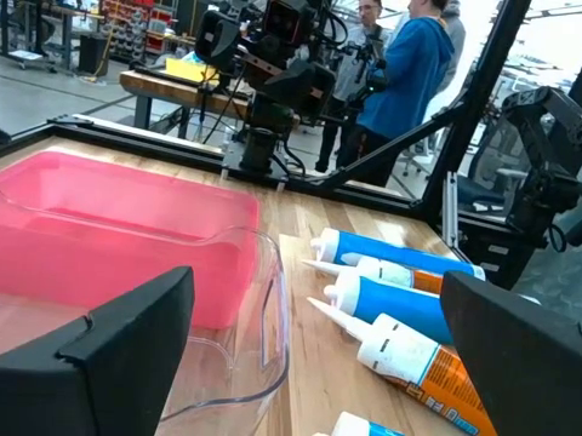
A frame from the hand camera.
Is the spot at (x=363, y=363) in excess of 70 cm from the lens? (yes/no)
No.
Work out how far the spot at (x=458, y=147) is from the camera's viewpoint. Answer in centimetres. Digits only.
75.2
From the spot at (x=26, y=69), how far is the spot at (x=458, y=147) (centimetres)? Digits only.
487.5
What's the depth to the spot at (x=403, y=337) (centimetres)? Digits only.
33.5
